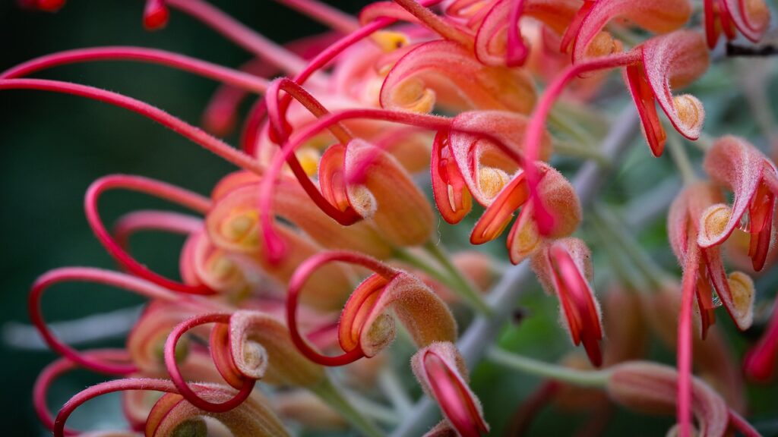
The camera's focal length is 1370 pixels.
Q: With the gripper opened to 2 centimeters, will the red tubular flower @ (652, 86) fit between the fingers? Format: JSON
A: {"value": true}
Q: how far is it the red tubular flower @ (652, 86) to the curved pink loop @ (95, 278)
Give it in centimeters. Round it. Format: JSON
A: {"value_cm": 5}
